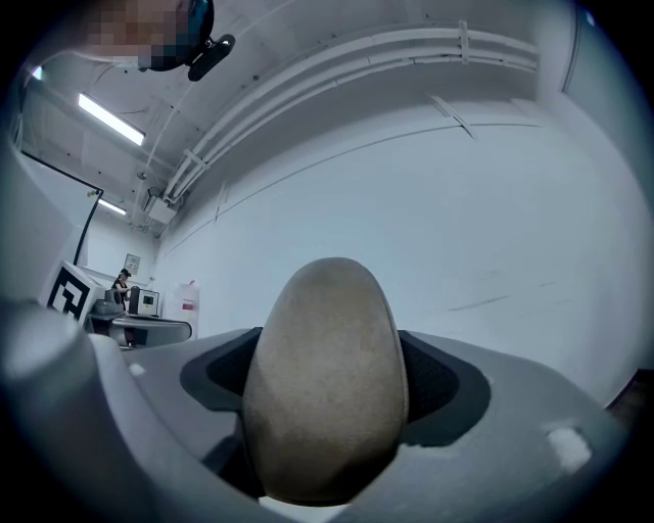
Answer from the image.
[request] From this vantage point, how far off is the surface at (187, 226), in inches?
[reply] 78.5 in
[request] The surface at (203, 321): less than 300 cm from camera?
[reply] Yes
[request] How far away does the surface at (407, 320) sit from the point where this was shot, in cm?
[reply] 55.4 cm
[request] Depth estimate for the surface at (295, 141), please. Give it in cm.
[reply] 129.5 cm
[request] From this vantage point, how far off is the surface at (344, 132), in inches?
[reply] 41.4 in
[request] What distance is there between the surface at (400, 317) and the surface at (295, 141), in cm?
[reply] 167.8 cm
